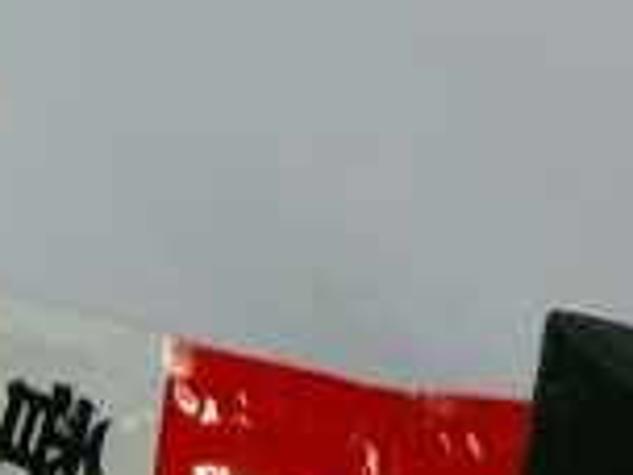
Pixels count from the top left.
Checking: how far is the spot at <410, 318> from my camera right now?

Approximately 9.8 inches

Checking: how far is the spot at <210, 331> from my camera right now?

Approximately 8.8 inches

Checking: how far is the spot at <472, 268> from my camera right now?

Approximately 10.6 inches

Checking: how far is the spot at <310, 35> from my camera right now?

Approximately 12.3 inches

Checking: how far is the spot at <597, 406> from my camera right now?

Approximately 3.8 inches

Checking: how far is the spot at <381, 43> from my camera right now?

Approximately 12.7 inches

